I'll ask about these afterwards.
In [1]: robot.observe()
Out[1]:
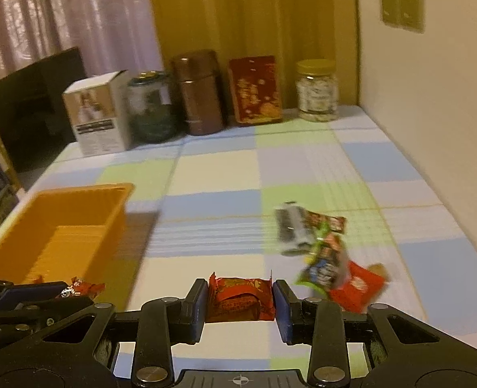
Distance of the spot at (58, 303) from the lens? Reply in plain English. 14.5 cm or so.
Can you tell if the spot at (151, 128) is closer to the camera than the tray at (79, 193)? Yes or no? No
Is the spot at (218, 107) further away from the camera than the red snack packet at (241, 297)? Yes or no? Yes
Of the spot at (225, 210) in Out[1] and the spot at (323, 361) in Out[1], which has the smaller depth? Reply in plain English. Should be the spot at (323, 361) in Out[1].
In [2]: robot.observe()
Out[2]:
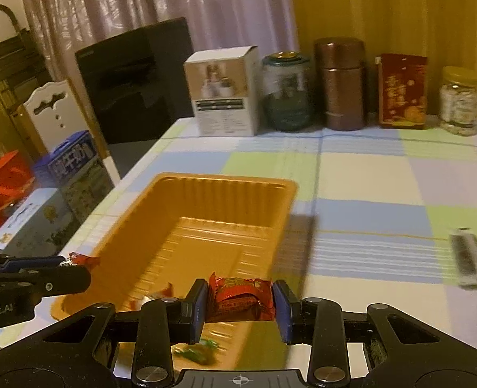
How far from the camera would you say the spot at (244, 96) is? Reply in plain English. It's roughly 61.0 cm from the lens.
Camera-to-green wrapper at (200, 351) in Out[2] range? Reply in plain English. Estimated at 26.6 cm.
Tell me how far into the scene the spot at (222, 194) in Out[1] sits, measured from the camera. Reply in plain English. Estimated at 50.4 cm.
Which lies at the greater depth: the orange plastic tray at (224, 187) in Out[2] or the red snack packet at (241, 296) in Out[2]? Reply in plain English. The orange plastic tray, by depth.
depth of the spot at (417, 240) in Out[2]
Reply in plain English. Estimated at 34.2 cm.
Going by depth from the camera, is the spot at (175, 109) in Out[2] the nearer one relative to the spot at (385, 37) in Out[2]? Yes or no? No
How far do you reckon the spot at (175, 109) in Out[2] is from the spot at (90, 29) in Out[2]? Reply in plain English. Approximately 122.3 cm.
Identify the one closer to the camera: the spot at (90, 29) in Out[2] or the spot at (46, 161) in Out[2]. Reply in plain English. The spot at (46, 161) in Out[2] is closer to the camera.
